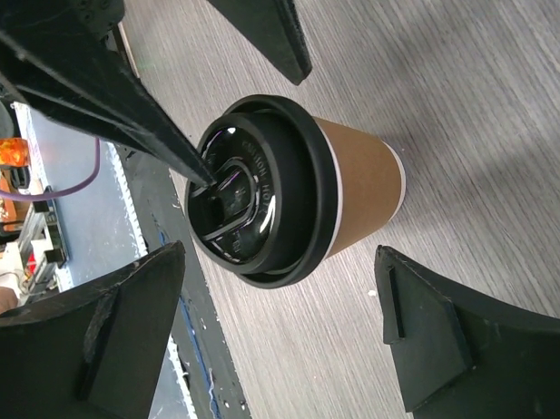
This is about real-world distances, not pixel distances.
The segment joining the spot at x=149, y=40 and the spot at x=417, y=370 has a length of 42.9 cm.
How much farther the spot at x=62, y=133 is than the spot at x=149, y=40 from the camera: 25.3 cm.
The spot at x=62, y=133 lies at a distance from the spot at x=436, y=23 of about 67.4 cm.
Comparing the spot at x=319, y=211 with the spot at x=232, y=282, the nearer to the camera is the spot at x=319, y=211.
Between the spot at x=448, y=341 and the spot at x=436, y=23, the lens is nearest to the spot at x=448, y=341.
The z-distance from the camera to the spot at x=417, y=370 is 9.9 cm.
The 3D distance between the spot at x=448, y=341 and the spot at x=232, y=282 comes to 28.1 cm.
